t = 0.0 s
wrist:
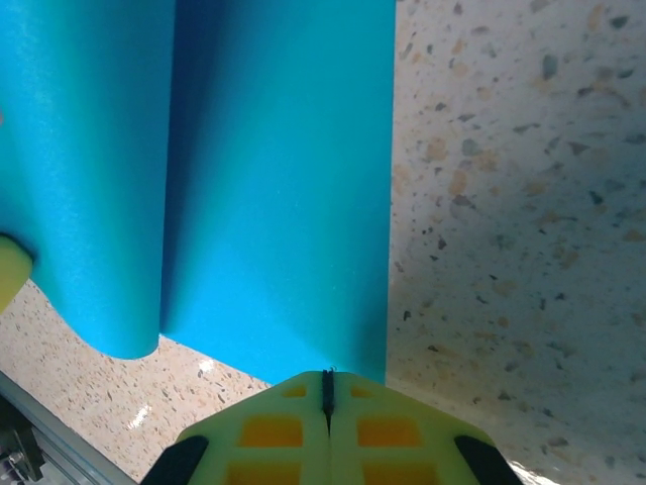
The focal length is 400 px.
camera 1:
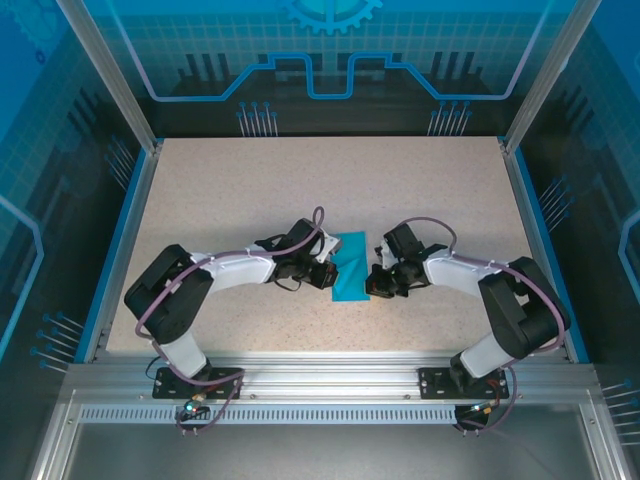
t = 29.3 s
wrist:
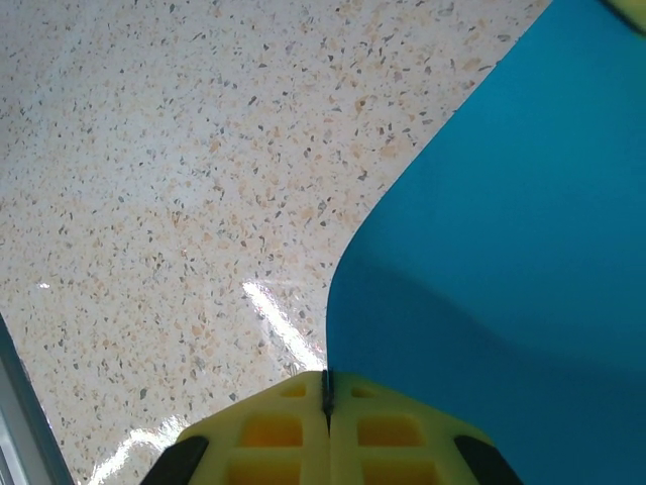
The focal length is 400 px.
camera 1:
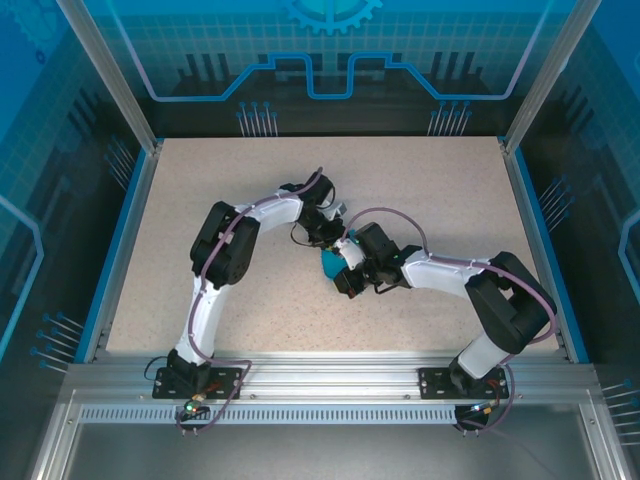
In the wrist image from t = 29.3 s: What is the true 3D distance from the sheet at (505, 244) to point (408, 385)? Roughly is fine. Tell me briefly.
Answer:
Estimated: 47 millimetres.
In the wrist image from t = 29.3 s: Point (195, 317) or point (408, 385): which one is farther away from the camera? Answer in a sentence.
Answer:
Point (195, 317), it's more distant.
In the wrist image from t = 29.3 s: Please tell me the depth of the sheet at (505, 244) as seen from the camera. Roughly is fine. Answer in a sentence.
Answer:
I'd estimate 105 millimetres.
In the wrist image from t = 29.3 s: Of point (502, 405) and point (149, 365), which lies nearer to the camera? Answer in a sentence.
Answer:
It's point (502, 405).
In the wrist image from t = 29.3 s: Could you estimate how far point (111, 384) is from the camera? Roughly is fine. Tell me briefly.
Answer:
180 millimetres or so.
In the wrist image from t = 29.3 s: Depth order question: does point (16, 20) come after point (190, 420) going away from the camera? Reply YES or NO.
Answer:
YES
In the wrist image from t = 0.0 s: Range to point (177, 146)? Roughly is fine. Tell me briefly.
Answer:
104 millimetres, roughly.
